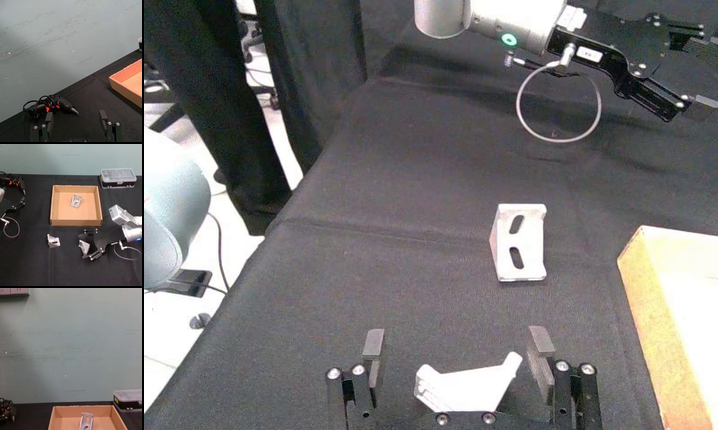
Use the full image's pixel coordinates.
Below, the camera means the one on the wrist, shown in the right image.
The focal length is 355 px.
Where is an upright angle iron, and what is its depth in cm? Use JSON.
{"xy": [520, 243], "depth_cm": 27.1}
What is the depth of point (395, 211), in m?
0.300
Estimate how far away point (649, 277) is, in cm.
23.3
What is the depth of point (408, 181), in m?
0.328
